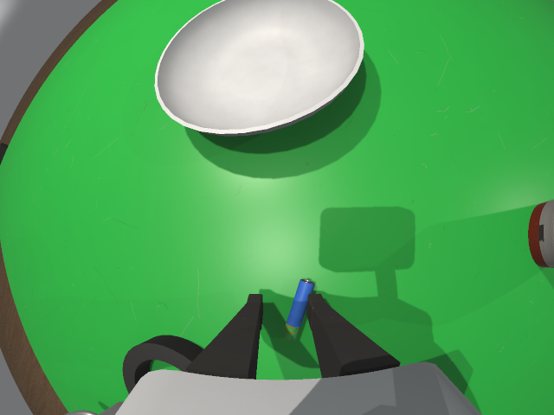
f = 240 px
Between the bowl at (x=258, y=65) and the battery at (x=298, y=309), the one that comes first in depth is the battery.
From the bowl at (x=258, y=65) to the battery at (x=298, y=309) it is 0.209 m.
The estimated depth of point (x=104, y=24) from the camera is 0.295 m.
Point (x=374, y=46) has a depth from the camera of 0.185 m.
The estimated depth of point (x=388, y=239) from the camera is 0.158 m.
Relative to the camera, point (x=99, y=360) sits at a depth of 0.181 m.
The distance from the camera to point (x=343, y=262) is 0.161 m.
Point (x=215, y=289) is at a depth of 0.173 m.
